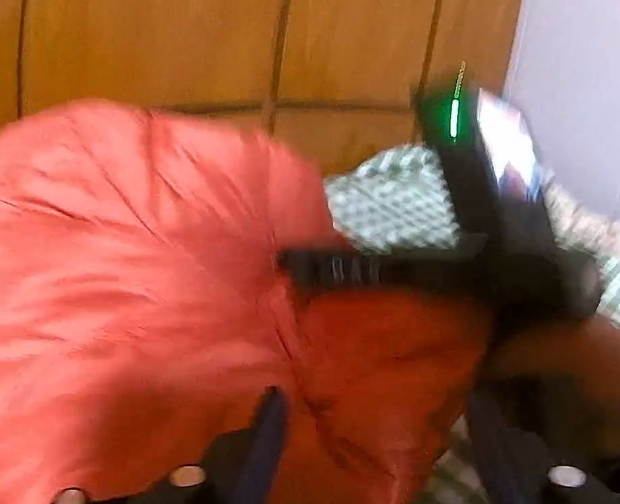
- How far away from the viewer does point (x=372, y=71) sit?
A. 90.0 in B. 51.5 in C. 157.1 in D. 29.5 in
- D
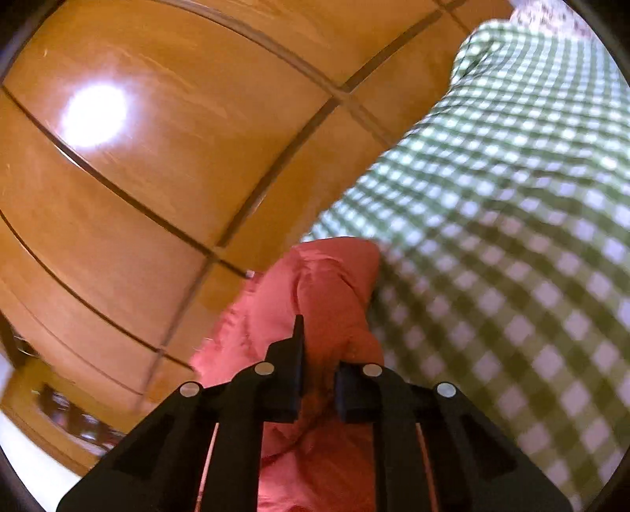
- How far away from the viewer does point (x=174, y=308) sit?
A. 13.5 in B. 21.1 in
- B
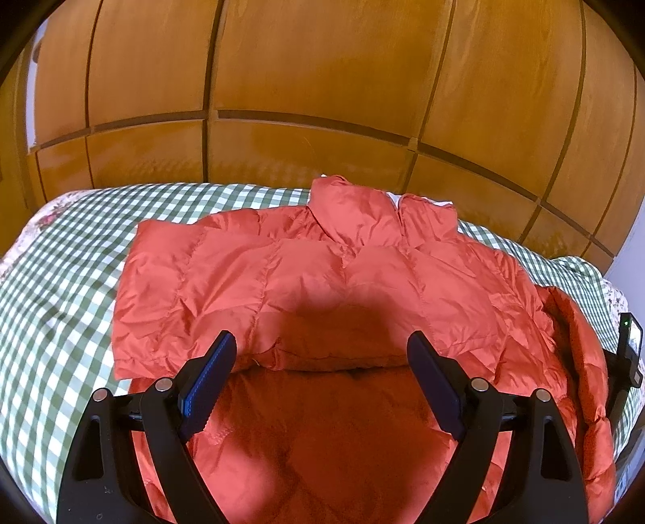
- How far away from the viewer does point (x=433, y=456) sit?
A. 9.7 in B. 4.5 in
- B
